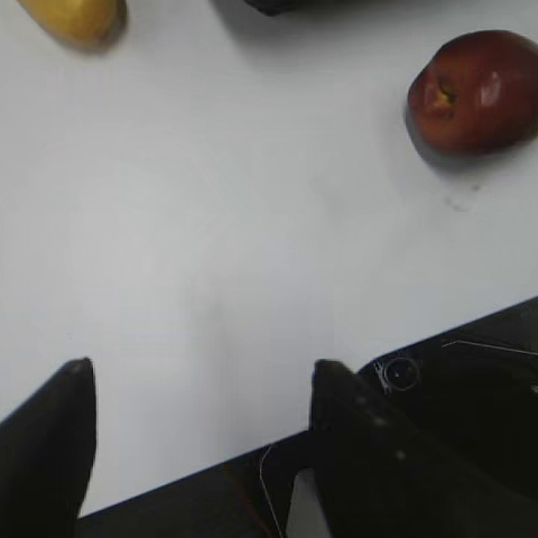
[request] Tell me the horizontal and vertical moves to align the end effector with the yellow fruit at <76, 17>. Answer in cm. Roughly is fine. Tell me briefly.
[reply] That's 8 cm to the left and 9 cm up.
